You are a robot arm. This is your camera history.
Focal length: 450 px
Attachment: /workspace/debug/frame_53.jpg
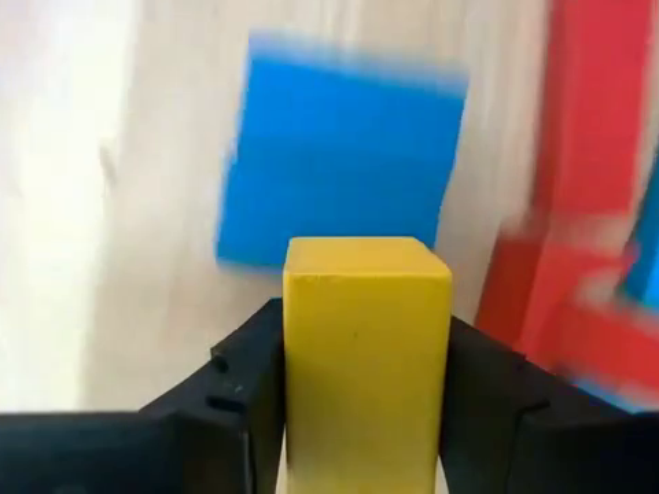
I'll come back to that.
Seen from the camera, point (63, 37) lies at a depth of 138mm.
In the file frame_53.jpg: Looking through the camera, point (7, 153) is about 138mm away.
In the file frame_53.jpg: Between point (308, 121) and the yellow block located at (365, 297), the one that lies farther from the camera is point (308, 121).
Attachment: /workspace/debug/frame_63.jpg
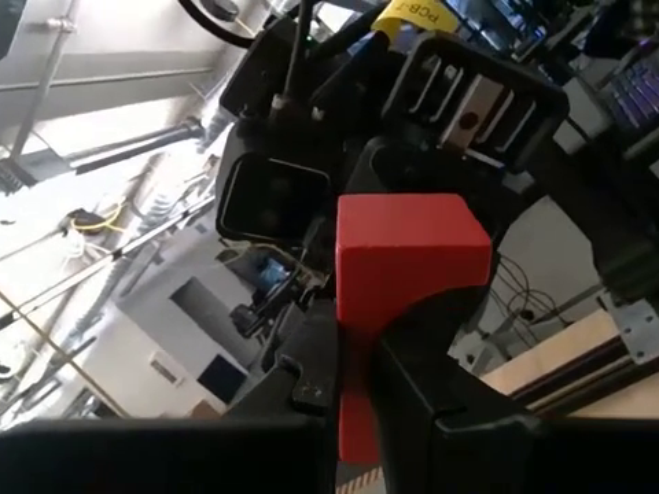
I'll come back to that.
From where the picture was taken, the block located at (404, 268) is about 93mm away.
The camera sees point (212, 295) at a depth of 5142mm.
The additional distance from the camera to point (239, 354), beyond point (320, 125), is 4930mm.
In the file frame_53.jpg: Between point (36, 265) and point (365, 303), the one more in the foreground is point (365, 303).
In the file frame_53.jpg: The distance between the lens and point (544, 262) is 132mm.
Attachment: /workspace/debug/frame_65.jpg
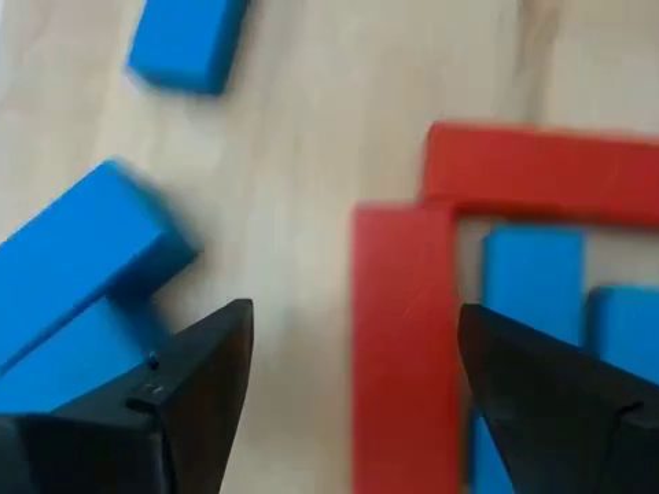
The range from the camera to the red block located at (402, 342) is 123mm.
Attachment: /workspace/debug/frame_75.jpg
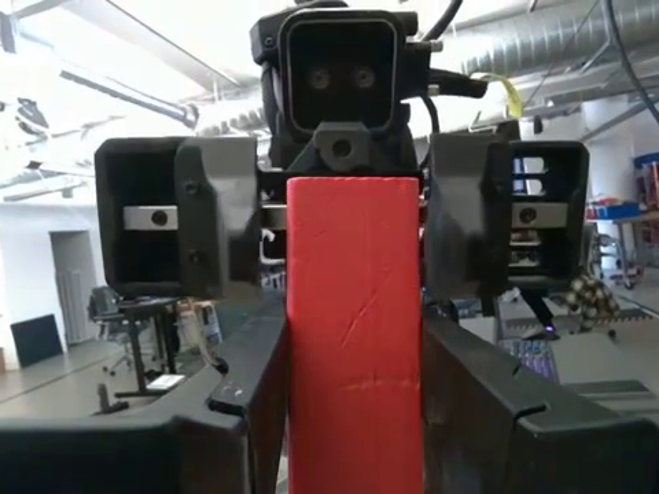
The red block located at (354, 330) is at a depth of 94mm.
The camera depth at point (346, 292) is 95mm.
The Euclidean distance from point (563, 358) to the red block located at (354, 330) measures 1375mm.
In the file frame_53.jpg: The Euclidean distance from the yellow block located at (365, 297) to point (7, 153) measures 132mm.
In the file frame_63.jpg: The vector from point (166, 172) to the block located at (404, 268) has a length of 4942mm.
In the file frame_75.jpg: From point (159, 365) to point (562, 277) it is 4442mm.
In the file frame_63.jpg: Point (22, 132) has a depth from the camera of 2838mm.
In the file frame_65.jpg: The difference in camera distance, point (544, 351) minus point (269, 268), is -63mm.
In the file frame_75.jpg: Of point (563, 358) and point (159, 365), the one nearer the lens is point (563, 358).
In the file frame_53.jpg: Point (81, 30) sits 138mm from the camera.
